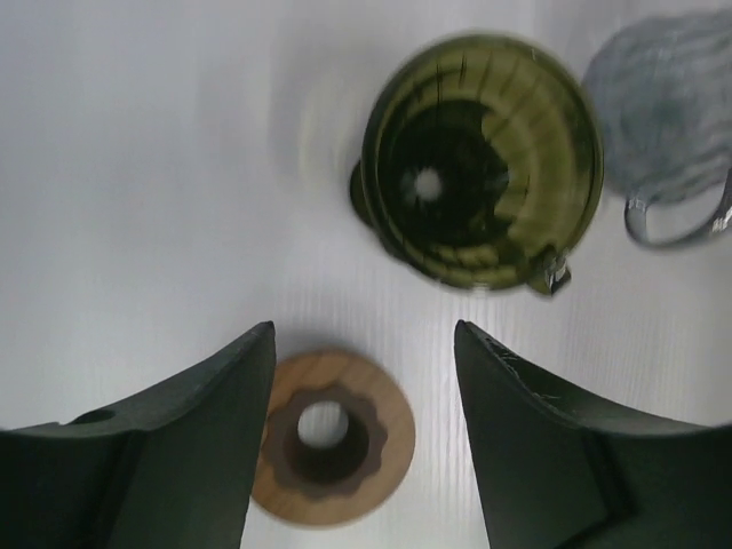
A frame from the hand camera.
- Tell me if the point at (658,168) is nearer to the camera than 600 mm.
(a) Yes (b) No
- a
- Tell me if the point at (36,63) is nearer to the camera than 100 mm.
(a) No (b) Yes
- a
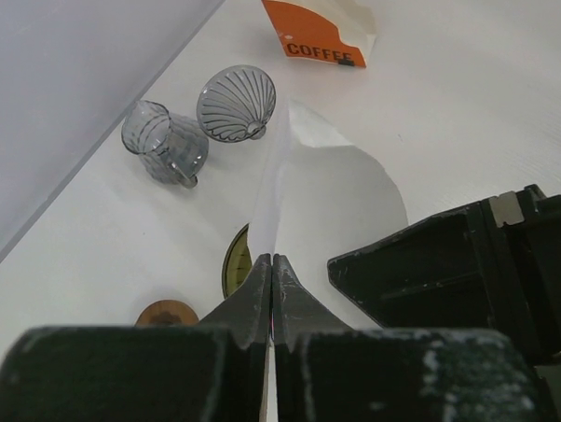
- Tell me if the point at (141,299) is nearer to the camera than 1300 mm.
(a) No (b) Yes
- b
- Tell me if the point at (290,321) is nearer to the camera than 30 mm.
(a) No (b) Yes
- a
